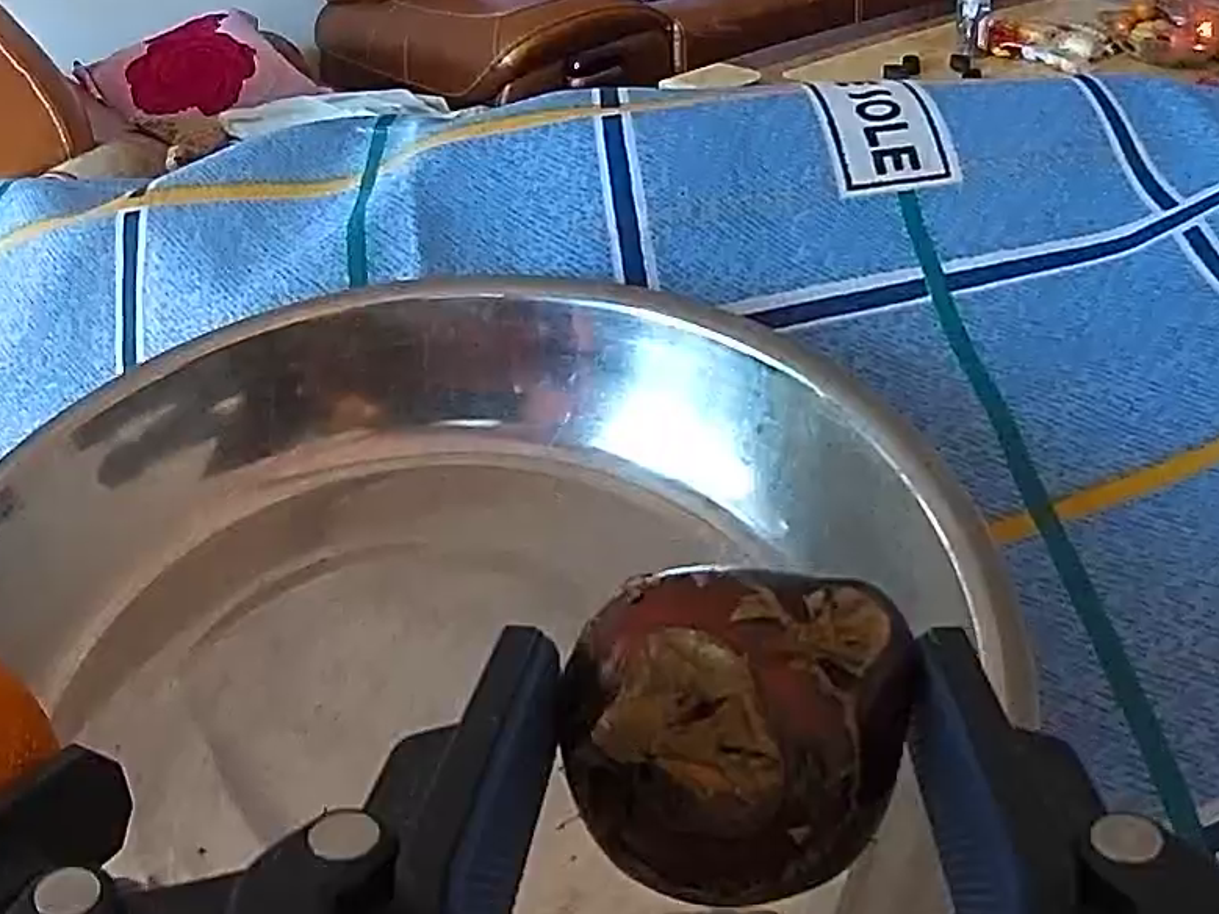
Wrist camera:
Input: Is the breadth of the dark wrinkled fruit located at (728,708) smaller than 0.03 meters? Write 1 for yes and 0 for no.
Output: 0
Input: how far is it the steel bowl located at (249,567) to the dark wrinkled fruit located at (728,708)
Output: around 0.158 meters
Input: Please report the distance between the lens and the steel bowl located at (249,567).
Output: around 0.211 meters
